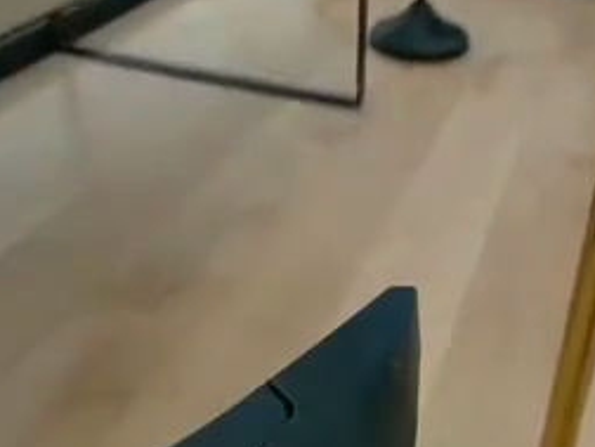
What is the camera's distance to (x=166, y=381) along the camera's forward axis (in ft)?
0.93

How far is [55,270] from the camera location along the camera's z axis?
33.7 cm

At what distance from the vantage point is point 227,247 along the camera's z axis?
34.5 centimetres

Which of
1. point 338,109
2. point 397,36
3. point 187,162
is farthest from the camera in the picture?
point 397,36

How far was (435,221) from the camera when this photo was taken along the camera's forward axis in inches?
13.85

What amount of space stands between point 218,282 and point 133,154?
0.11 m

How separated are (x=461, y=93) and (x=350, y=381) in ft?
1.33

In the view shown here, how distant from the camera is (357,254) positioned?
1.099 feet

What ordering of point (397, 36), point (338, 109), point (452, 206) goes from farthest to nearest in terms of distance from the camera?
point (397, 36)
point (338, 109)
point (452, 206)

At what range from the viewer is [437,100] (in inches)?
17.74

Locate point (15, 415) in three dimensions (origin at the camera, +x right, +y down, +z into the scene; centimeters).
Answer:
(-8.9, 6.2, 27.7)

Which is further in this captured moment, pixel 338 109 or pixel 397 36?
pixel 397 36

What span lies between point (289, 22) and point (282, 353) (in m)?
0.32

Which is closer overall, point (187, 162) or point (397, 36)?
point (187, 162)

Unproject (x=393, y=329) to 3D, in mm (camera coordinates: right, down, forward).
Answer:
(11, 12, 89)

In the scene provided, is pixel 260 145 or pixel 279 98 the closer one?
pixel 260 145

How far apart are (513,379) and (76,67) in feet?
1.12

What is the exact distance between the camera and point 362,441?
72 millimetres

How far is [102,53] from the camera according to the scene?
1.657 feet

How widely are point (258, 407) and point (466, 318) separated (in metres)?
0.24

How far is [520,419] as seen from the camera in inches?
10.11

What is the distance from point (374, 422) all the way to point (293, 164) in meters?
0.33

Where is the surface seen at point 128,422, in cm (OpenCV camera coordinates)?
(-5.3, 6.4, 27.0)
